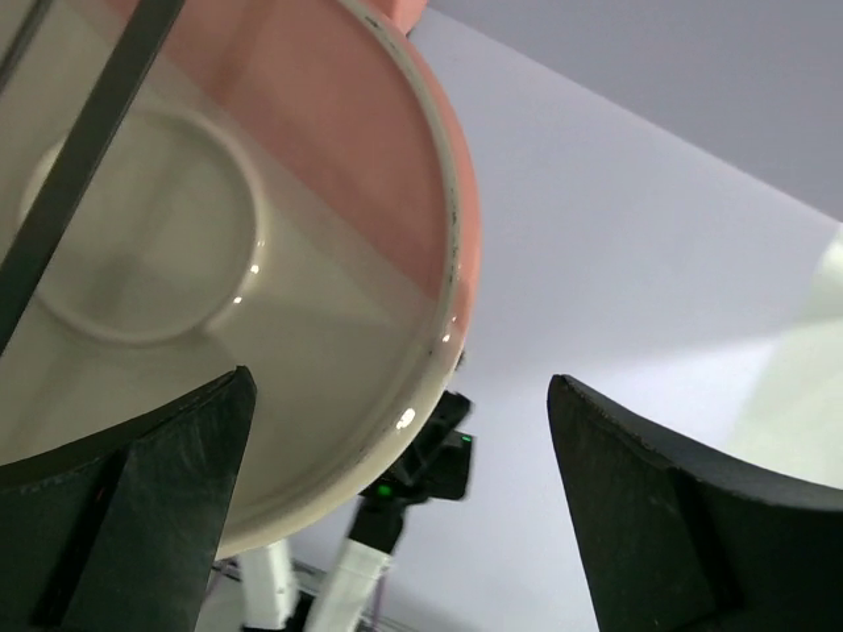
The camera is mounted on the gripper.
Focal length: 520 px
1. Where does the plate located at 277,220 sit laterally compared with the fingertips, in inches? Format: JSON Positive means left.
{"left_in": 1.3}
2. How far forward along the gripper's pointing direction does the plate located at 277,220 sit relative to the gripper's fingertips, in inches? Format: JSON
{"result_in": 1.1}
